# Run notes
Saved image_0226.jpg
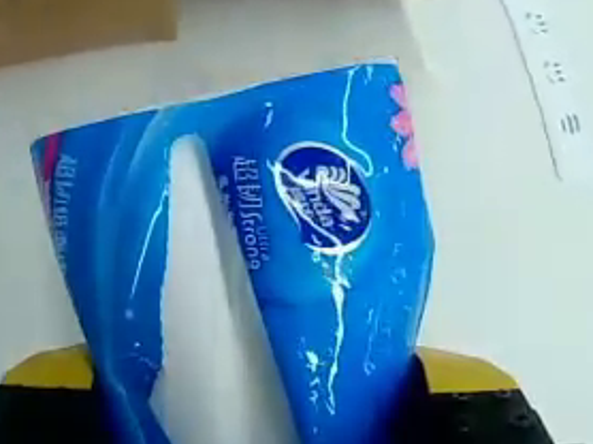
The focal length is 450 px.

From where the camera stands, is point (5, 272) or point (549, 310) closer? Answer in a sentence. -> Between point (549, 310) and point (5, 272), the nearer to the camera turns out to be point (5, 272).
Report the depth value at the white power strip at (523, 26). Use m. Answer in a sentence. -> The camera sees the white power strip at (523, 26) at a depth of 0.294 m.
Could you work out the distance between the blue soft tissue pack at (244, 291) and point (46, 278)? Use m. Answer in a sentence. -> The direct distance between the blue soft tissue pack at (244, 291) and point (46, 278) works out to 0.162 m.
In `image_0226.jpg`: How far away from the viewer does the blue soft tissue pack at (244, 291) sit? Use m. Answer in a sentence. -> The blue soft tissue pack at (244, 291) has a depth from the camera of 0.082 m.
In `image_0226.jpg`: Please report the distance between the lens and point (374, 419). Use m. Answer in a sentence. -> Point (374, 419) lies at roughly 0.089 m from the camera.
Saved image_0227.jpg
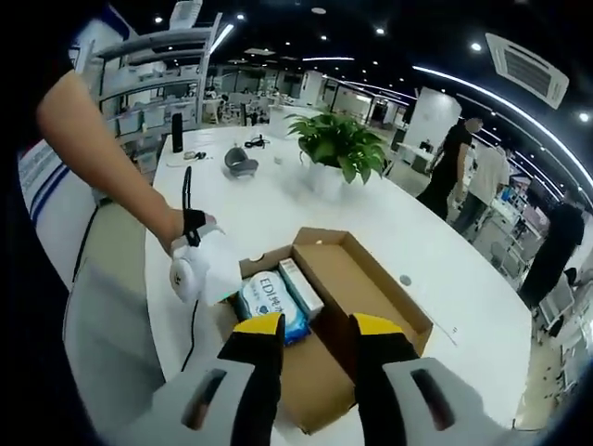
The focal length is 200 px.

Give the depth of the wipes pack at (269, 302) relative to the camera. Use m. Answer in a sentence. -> The estimated depth of the wipes pack at (269, 302) from the camera is 0.295 m.
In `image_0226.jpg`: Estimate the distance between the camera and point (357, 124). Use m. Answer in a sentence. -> The depth of point (357, 124) is 0.085 m.
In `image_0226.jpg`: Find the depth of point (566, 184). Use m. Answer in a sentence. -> From the look of it, point (566, 184) is 0.295 m from the camera.
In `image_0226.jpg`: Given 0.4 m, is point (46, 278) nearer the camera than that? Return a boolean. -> true
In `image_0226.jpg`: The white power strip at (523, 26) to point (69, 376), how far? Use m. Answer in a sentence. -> The distance from the white power strip at (523, 26) to point (69, 376) is 0.358 m.
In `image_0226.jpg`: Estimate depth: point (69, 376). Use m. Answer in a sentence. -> Seen from the camera, point (69, 376) lies at a depth of 0.086 m.
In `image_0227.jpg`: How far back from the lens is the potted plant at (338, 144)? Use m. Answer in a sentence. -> Along the camera's viewing axis, the potted plant at (338, 144) is 0.595 m out.
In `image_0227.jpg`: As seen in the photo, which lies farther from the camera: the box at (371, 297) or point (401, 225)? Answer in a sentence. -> Of the box at (371, 297) and point (401, 225), the more distant from the viewpoint is point (401, 225).
